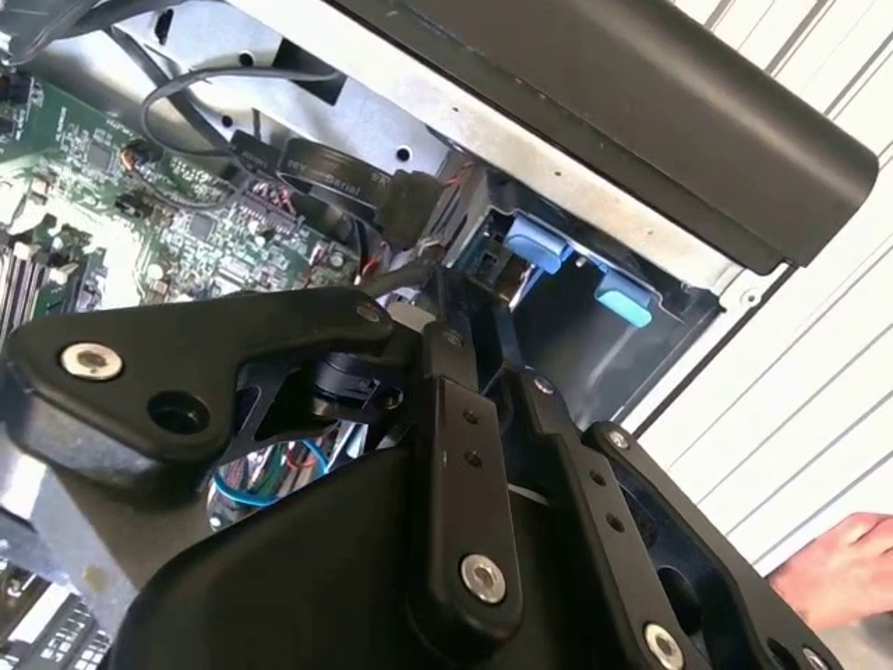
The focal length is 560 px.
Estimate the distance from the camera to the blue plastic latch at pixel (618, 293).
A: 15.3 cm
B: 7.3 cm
A: 15.3 cm
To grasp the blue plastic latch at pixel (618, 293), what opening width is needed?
1.0 cm.
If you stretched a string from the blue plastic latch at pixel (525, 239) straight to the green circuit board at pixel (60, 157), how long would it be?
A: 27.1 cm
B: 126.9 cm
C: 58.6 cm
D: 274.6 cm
A: 27.1 cm
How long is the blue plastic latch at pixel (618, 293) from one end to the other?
1.6 cm.
